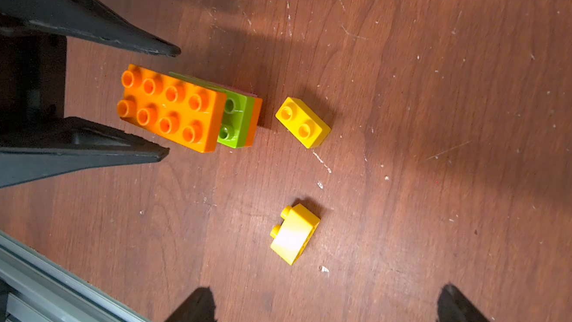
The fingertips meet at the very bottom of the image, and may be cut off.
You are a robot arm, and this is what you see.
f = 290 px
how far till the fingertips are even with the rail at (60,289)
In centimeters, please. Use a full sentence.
The along-axis distance from the fingertips to the rail at (60,289) works out to 14.4 centimeters.
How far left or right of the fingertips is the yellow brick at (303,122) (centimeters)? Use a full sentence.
Laterally, the yellow brick at (303,122) lies away from the gripper tips by 1.6 centimeters to the left.
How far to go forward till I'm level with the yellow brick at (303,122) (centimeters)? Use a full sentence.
The approach-axis offset between the TCP and the yellow brick at (303,122) is 10.5 centimeters.
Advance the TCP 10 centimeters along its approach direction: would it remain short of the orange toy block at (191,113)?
No.
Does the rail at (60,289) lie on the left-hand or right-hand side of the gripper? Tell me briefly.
The rail at (60,289) is positioned to the gripper's left.
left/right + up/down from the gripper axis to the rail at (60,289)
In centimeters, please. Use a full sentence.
It's 28.3 centimeters to the left and 18.3 centimeters down in the gripper's frame.
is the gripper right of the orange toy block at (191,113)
Yes.
